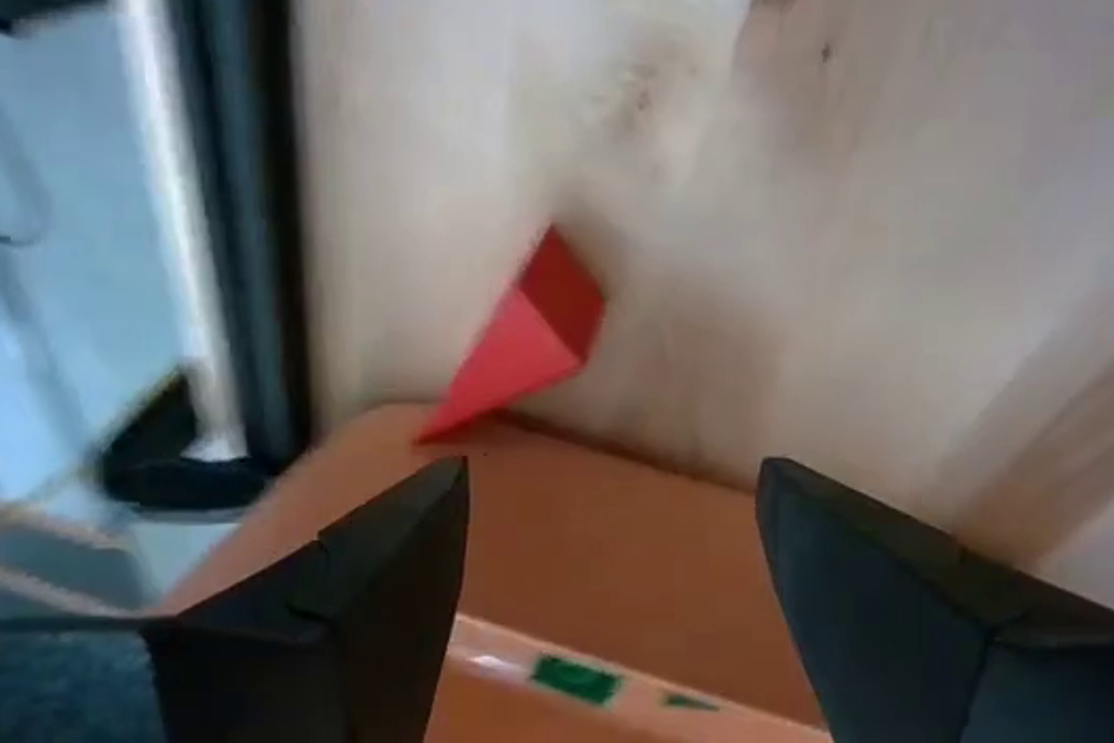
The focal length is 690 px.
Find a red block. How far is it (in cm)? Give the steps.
Location: (530, 353)
Opposite edges: (481, 331), (561, 379)
Size in the image = √((561 − 481)² + (379 − 331)²) = 93 px
Actual size ≈ 2.2 cm
Depth = focal length × actual size / size in the image = 690 × 2.2 / 93 = 16.3 cm
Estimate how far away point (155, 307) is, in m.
0.23
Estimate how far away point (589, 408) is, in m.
0.20
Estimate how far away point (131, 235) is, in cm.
21.0
